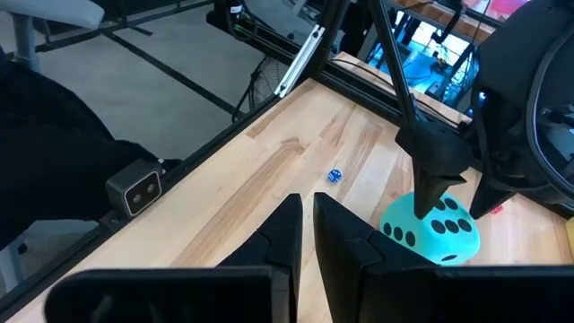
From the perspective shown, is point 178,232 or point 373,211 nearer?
point 178,232

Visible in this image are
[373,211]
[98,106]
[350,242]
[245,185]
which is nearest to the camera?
[350,242]

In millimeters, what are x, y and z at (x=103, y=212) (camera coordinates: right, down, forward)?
(-227, 66, 360)

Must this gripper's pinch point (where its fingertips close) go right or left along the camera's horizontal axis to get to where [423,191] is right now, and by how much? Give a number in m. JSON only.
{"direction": "right", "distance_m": 0.128}

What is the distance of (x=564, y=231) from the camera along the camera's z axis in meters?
0.486

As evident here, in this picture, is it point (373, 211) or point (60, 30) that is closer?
point (373, 211)

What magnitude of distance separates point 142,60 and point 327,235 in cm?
218.4

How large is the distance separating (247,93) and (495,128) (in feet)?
5.007

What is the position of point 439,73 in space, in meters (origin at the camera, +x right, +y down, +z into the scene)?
(1.204, -0.675, 2.266)

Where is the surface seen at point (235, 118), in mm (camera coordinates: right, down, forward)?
(-301, -242, 1741)

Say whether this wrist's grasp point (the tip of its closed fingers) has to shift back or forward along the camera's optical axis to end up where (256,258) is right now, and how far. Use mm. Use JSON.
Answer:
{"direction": "back", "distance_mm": 48}

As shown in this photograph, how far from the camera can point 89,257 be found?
286 mm

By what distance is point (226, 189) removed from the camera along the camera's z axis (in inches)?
14.90

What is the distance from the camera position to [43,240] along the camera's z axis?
3.398ft

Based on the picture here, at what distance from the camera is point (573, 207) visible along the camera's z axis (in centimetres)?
50.3

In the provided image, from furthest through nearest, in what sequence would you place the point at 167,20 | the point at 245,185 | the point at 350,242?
the point at 167,20 > the point at 245,185 > the point at 350,242

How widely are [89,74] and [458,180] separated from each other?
202.4 cm

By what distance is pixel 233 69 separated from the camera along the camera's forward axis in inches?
83.27

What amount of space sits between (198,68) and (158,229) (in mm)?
1897

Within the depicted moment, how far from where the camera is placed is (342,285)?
7.5 centimetres

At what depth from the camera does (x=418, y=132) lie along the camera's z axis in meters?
0.257

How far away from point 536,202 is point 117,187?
662 mm

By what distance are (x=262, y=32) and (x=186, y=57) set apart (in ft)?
5.305

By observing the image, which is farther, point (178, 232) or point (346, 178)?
point (346, 178)

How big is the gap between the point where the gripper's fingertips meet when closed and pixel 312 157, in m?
0.351

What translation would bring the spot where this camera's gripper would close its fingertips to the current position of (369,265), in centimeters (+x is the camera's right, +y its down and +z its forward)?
(0.7, 0.3, -4.9)

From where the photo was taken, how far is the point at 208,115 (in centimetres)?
173.0
